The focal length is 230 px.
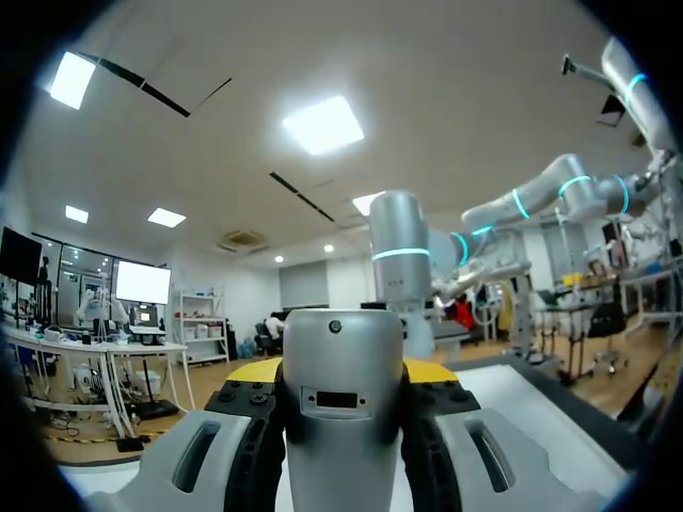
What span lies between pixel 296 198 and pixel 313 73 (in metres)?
1.977

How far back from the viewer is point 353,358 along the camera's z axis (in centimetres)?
7.3

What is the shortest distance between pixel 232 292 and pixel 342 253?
282.4cm

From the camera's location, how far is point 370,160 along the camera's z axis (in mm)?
2451

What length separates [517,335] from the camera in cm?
166.5

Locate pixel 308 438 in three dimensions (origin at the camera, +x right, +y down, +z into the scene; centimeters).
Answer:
(-1.4, 6.7, 6.6)

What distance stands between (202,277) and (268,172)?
10.761 ft

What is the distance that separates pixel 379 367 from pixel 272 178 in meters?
2.875

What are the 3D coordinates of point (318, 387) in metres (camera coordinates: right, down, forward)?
(-0.010, 0.044, 0.072)

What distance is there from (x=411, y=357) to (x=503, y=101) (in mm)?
2479

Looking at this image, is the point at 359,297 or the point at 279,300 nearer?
the point at 359,297

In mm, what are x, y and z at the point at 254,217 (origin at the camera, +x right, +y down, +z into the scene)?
(-1506, -759, 3427)

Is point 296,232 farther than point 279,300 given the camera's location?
No

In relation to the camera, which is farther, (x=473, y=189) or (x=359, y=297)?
(x=359, y=297)

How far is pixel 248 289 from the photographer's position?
527.5 cm

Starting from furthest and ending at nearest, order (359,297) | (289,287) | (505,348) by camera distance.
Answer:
(289,287)
(359,297)
(505,348)

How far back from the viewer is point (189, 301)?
3891mm

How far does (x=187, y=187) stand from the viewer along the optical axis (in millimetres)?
2293

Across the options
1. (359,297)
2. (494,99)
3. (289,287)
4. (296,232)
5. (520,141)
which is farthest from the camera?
(289,287)

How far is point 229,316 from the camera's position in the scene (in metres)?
4.676

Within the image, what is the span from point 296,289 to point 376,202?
5519mm

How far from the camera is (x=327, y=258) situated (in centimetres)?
553.1

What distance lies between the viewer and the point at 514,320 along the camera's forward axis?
1693 millimetres
